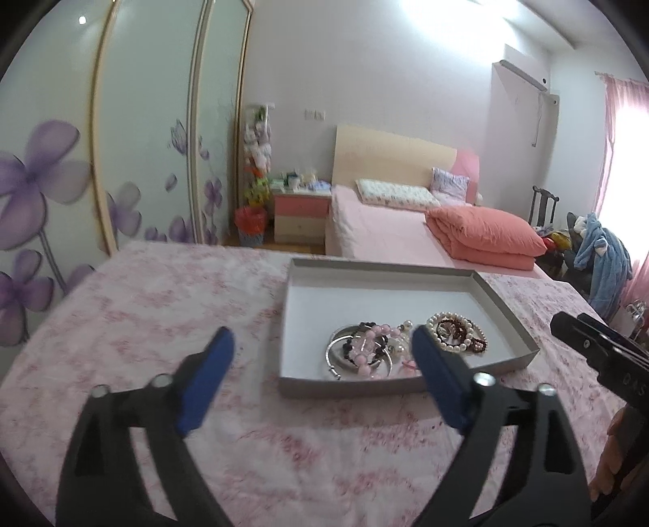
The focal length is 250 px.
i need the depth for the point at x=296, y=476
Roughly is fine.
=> 14 centimetres
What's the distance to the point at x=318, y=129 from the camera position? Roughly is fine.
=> 196 centimetres
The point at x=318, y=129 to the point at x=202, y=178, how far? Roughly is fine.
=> 111 centimetres
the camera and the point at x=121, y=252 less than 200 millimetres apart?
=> nope
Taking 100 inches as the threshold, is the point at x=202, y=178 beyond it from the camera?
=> nope
